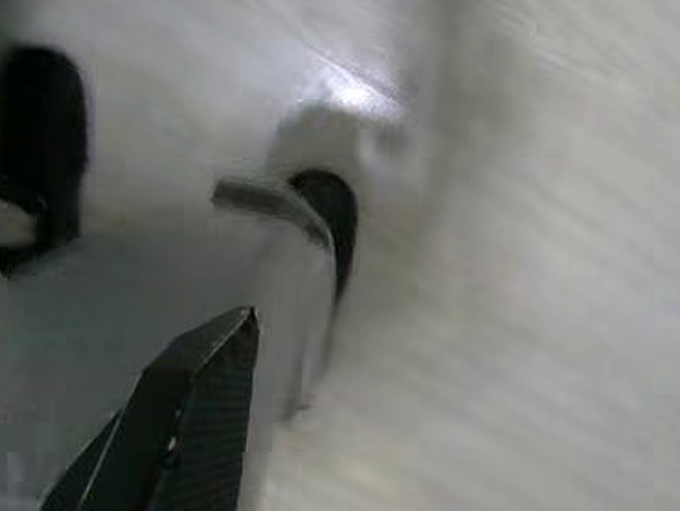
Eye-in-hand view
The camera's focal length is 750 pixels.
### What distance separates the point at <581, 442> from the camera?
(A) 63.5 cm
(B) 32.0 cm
A

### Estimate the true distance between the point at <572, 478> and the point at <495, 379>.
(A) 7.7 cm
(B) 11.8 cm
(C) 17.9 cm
B

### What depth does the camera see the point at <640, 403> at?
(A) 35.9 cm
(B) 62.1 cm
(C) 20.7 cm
B

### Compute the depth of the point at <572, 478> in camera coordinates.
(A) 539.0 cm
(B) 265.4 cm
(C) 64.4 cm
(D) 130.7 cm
C

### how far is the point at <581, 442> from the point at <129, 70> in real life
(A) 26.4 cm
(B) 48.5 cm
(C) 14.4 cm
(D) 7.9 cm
B

